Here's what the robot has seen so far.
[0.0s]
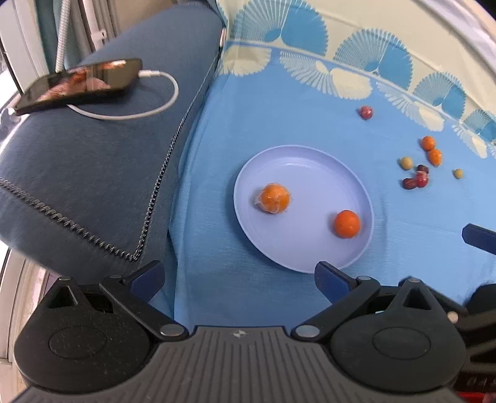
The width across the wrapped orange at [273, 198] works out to 3.9 centimeters.
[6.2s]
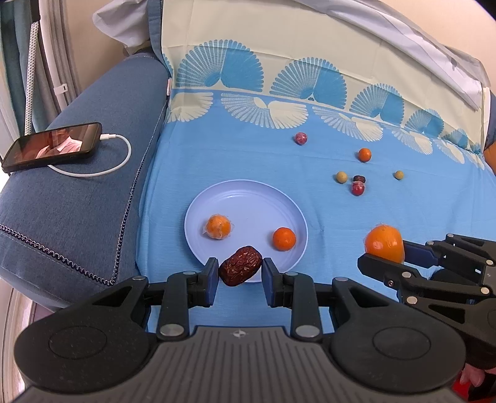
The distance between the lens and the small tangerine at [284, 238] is 34.6 centimeters.
